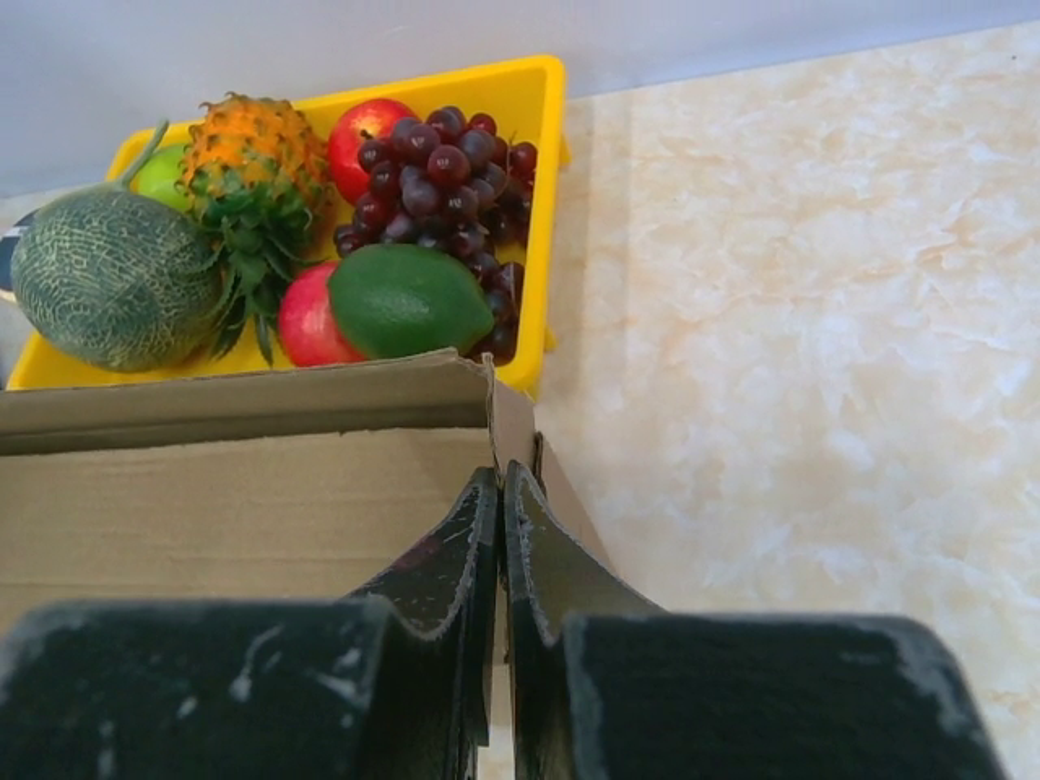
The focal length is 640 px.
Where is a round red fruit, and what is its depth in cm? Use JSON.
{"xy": [312, 340], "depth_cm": 35.8}
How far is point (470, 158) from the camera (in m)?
0.36
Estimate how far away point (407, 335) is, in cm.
31.0
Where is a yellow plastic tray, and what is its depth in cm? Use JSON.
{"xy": [522, 93], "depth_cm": 43.2}
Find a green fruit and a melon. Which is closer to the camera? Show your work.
Green fruit: at (402, 299), depth ~ 30.5 cm
Melon: at (114, 277), depth ~ 38.3 cm
Depths: 30.5 < 38.3
Closer to the camera: green fruit
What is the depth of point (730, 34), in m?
0.45
